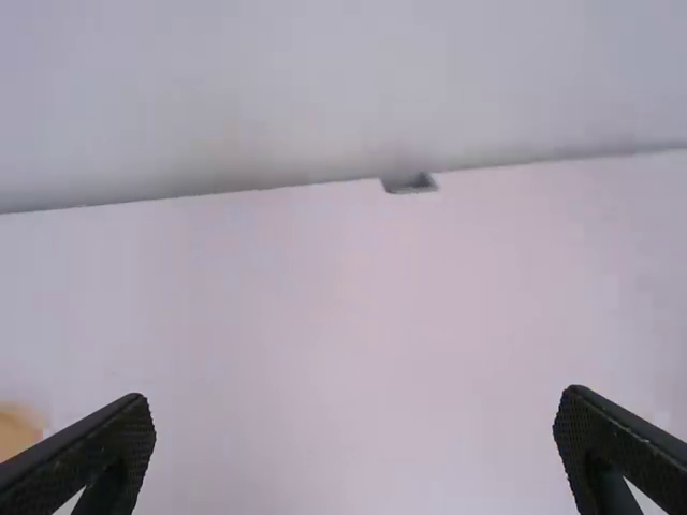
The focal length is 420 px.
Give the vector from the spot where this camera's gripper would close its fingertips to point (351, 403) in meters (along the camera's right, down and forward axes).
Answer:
(-0.001, 0.076, 0.229)

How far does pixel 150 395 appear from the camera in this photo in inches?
12.07

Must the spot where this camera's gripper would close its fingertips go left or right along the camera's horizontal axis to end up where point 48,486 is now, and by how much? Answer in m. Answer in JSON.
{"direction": "left", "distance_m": 0.047}

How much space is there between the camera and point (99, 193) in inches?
17.06

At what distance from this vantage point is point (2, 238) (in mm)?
374

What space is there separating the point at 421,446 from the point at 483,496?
53mm

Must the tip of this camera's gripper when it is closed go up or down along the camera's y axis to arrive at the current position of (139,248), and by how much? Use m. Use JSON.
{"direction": "up", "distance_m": 0.047}

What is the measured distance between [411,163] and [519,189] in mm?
139

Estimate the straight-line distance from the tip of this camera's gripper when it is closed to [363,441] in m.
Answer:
0.23

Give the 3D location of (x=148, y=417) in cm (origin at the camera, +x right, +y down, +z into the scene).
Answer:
(-4.7, 3.6, 9.5)

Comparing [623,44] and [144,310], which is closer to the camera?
[144,310]

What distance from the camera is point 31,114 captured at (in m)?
0.36

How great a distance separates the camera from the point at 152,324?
1.123ft

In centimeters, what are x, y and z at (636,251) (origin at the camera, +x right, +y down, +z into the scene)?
(32.7, -1.2, 47.9)

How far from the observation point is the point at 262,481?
282 mm

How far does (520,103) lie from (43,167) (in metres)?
0.52

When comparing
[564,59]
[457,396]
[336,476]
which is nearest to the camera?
[336,476]

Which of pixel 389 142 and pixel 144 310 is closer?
pixel 144 310

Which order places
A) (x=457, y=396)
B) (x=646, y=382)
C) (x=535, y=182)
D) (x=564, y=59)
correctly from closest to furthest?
(x=457, y=396), (x=646, y=382), (x=564, y=59), (x=535, y=182)

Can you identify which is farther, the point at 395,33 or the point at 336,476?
the point at 395,33

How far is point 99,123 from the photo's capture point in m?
0.38

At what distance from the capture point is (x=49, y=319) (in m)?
0.33

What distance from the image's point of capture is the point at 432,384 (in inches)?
13.48

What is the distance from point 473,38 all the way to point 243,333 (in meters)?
0.36

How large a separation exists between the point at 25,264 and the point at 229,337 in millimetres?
193

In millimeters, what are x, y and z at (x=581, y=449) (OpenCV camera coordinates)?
(47, 39, 85)

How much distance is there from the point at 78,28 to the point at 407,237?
33.3cm
